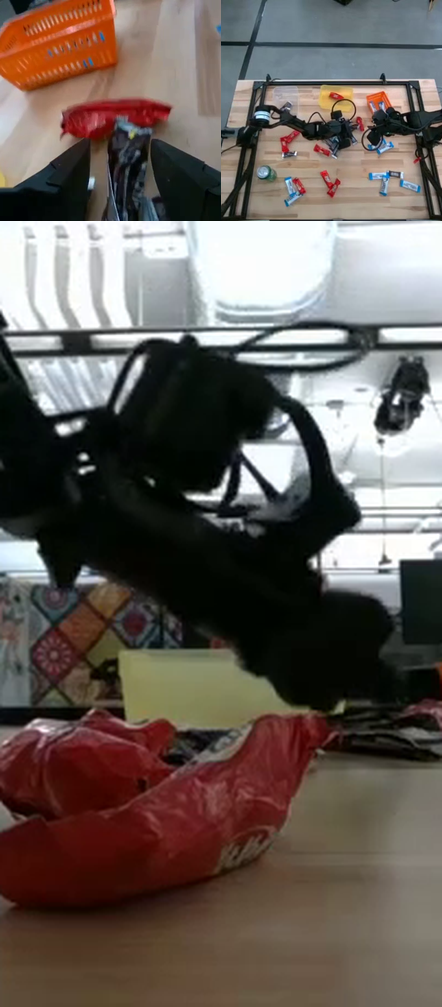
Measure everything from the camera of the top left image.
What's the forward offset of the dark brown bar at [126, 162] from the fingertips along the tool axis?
0.3 in
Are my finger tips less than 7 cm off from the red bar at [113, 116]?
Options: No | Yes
Yes
